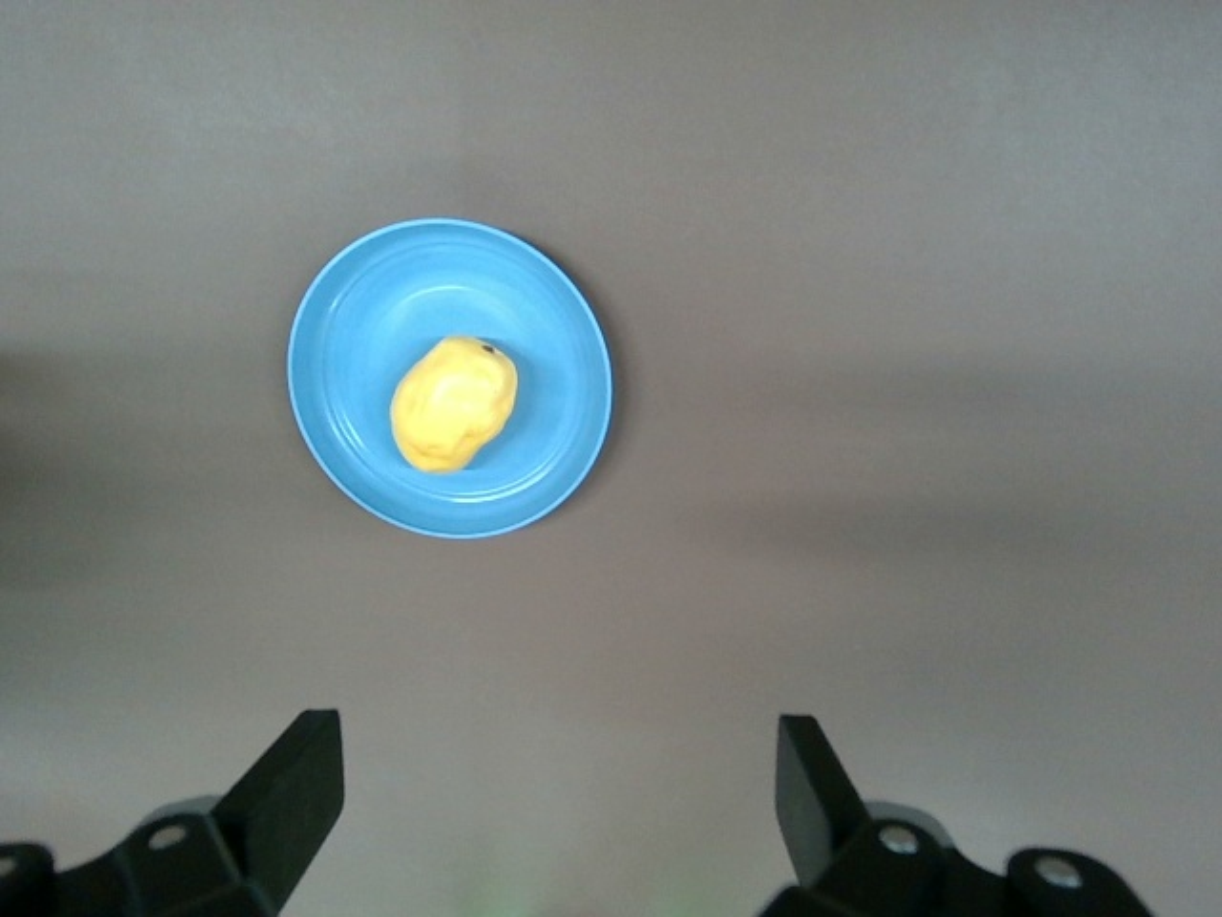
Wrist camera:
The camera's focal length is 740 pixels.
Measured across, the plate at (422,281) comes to 20.1 centimeters.
